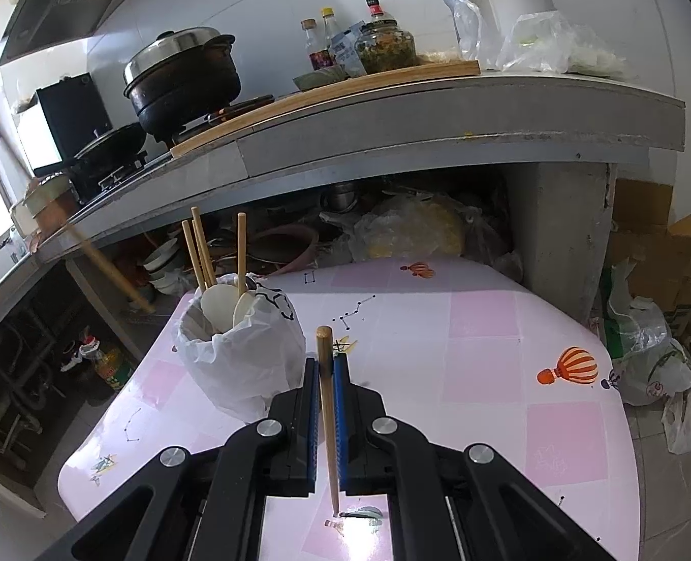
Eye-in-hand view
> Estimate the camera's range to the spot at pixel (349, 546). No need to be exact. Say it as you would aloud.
Two hundred fourteen millimetres
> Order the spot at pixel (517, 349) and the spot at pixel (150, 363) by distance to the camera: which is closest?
The spot at pixel (517, 349)
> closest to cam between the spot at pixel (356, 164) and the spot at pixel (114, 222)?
The spot at pixel (356, 164)
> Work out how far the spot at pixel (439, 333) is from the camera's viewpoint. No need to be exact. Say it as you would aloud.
Four hundred two millimetres
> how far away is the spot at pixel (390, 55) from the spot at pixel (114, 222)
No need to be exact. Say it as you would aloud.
Six hundred seventy-three millimetres
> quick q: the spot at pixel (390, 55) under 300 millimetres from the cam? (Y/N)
N
